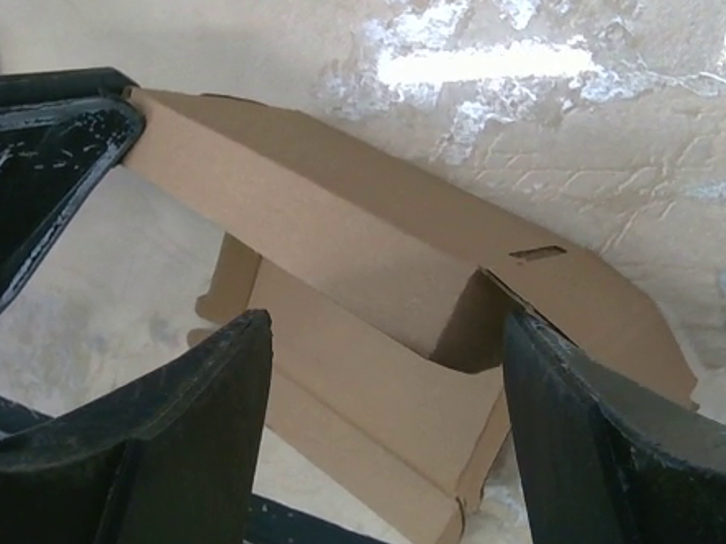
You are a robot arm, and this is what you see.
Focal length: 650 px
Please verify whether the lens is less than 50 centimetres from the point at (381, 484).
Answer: Yes.
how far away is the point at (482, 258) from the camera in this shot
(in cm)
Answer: 15.0
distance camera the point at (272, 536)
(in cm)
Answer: 31.0
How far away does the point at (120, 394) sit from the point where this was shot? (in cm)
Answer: 9.6
